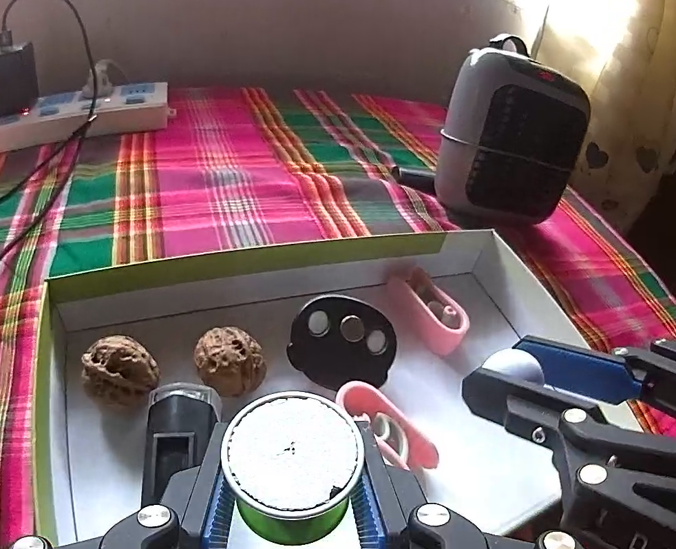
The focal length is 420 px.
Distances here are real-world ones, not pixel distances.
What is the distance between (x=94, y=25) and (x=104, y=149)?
0.235 metres

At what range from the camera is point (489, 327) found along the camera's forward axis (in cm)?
23.3

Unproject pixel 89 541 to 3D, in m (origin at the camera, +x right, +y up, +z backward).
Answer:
(-0.049, -0.053, -0.062)

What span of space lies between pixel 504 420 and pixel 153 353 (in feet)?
0.477

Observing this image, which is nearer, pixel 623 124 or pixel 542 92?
pixel 542 92

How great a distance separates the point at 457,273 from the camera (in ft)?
0.853

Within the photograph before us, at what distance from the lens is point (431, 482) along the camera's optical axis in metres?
0.155

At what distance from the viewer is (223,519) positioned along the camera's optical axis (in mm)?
81

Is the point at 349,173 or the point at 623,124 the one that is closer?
the point at 349,173

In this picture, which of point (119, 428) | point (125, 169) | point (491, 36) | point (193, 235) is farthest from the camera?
point (491, 36)

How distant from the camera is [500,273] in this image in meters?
0.243

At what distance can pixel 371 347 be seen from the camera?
0.181 meters

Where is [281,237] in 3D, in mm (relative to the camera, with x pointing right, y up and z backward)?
(-33, 22, -253)

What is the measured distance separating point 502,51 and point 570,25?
487 mm

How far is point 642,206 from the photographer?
76.4 cm

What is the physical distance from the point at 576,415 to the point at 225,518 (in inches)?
4.04

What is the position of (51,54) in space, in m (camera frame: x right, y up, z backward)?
(-0.330, 0.281, -0.378)

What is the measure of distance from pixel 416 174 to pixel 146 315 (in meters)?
0.247

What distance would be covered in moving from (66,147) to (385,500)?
1.187ft

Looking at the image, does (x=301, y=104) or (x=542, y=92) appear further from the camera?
(x=301, y=104)

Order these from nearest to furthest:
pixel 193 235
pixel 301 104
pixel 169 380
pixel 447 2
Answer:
pixel 169 380 < pixel 193 235 < pixel 301 104 < pixel 447 2

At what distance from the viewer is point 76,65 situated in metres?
0.402

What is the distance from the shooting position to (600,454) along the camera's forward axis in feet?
0.306
